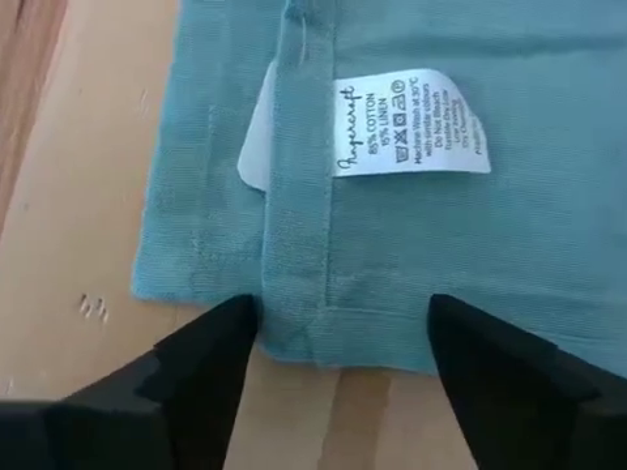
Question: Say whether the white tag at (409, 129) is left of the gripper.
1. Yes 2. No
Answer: 2.

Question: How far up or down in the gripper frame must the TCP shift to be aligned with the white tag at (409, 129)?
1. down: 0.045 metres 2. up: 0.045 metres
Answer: 2.

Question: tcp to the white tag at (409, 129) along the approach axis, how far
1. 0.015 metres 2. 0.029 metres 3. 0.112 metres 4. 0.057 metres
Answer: 1.

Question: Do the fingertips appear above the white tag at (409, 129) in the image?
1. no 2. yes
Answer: 1.

